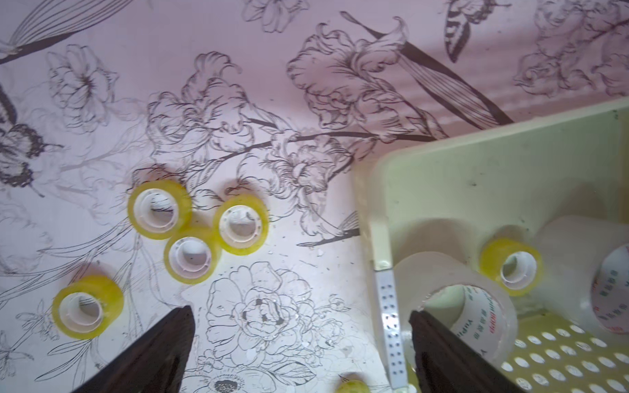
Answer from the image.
### What's the camera depth reading for the spot at pixel (248, 9)?
a: 0.096 m b: 0.051 m c: 0.181 m d: 0.027 m
c

### Depth to the spot at pixel (212, 297), please.
a: 0.927 m b: 0.215 m c: 0.447 m
b

### What's nearer the camera in this picture, the spot at pixel (58, 147) or the spot at pixel (512, 105)?
a: the spot at pixel (512, 105) b: the spot at pixel (58, 147)
b

### Quick check: how far is the spot at pixel (219, 276) from the spot at pixel (512, 105)?
a: 0.217 m b: 0.310 m c: 0.445 m d: 0.151 m
b

### how far away is the spot at pixel (219, 276) from the camera in this shot
a: 0.149 m b: 0.213 m
b

### How far do you reckon the spot at pixel (248, 9) is from the spot at pixel (227, 283)?
a: 0.468 m b: 0.108 m c: 0.224 m d: 0.052 m
c

